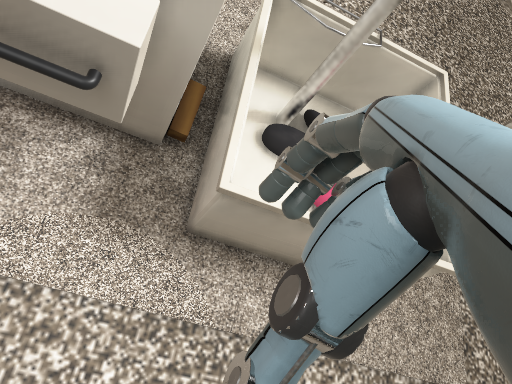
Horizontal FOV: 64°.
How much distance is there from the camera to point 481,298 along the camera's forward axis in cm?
6.9

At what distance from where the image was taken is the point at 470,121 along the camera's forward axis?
101 millimetres

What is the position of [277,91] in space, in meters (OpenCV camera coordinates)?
(0.053, -0.249, 1.010)

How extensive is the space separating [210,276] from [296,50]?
0.55m

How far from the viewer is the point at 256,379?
4.98 inches

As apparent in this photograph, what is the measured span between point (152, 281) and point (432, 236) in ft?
2.22

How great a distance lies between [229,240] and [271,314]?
0.66 metres

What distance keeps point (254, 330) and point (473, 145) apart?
727mm

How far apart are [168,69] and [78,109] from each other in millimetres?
241

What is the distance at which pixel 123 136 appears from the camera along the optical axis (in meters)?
0.80

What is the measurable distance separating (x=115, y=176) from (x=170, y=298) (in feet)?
0.82

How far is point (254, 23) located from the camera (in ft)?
2.81

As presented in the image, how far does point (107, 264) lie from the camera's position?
0.70 meters

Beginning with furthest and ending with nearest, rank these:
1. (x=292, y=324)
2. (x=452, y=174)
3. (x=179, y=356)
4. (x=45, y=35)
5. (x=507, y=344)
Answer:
(x=179, y=356)
(x=45, y=35)
(x=292, y=324)
(x=452, y=174)
(x=507, y=344)

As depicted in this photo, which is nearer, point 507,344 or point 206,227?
point 507,344

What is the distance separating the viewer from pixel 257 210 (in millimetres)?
647

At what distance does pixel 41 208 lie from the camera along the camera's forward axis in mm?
690

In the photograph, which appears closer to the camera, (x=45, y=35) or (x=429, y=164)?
(x=429, y=164)

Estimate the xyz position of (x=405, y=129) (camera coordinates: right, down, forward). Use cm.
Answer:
(4.2, -1.8, 11.5)

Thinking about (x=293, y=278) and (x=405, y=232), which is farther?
(x=293, y=278)

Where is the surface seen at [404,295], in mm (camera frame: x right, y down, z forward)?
(343, 239, 940)

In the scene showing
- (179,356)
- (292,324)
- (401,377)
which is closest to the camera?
(292,324)

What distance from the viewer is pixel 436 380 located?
2.910ft
